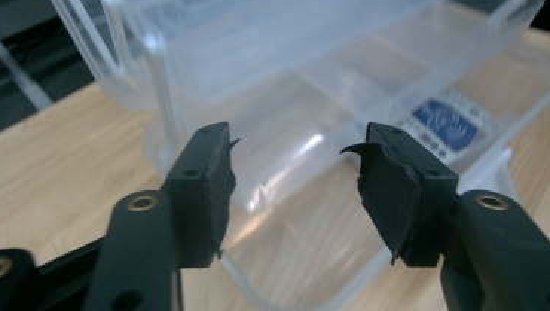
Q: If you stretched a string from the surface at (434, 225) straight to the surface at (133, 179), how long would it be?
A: Measured point to point, the surface at (434, 225) and the surface at (133, 179) are 32.2 cm apart.
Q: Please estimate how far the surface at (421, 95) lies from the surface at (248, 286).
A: The surface at (421, 95) and the surface at (248, 286) sit about 26.7 cm from each other.
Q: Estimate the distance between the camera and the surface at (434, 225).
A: Relative to the camera, the surface at (434, 225) sits at a depth of 8.0 cm.
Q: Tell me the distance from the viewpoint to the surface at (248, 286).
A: In this image, the depth of the surface at (248, 286) is roughly 26.3 cm.
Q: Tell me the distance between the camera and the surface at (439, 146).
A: As far as I can tell, the surface at (439, 146) is 31.2 cm from the camera.
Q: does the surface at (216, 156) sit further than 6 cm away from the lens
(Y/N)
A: Y
